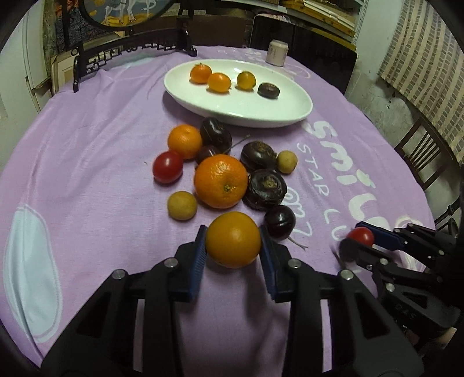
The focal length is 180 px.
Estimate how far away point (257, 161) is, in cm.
17.7
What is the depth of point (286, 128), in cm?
25.2
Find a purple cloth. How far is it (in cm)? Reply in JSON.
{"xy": [87, 151], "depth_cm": 16.9}
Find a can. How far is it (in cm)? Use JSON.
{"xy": [277, 53], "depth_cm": 45.0}
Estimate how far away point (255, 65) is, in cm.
34.0
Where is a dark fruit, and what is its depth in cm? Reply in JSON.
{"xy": [269, 90], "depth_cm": 28.3}
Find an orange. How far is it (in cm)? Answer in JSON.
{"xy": [233, 239], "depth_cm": 9.9}
